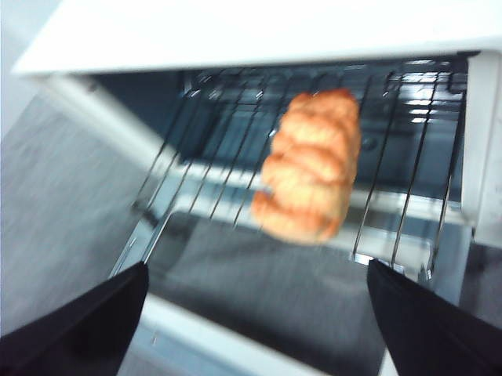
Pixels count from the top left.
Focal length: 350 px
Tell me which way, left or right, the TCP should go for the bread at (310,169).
Right
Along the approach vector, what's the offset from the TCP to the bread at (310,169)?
Approximately 0.094 m
